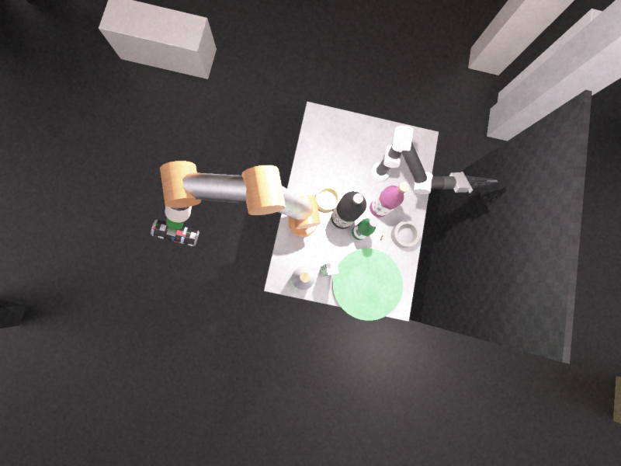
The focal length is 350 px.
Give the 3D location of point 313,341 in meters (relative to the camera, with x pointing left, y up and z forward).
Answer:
(-0.016, -0.651, 2.086)

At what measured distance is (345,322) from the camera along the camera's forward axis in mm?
2115

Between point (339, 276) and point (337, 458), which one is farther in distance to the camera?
point (337, 458)

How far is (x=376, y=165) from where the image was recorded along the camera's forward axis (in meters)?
1.36

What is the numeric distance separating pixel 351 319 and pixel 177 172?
5.116 ft

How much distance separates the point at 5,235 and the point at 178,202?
6.267ft

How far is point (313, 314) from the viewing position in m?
2.11

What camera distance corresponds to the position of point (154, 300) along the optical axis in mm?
2059

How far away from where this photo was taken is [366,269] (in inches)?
52.32

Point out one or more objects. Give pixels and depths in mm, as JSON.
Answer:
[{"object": "can", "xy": [181, 235], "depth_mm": 1063}, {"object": "plate", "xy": [368, 284], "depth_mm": 1321}]

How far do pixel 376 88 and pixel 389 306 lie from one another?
1.65 metres

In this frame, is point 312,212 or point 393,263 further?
point 393,263

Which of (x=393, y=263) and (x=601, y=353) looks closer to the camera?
(x=393, y=263)

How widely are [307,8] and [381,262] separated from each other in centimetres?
202.2

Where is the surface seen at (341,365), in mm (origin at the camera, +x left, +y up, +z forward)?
(-184, -792, 2076)

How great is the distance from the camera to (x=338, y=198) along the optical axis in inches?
51.97

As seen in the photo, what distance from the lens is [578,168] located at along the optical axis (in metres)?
1.01

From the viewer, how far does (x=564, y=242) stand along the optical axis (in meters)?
1.00
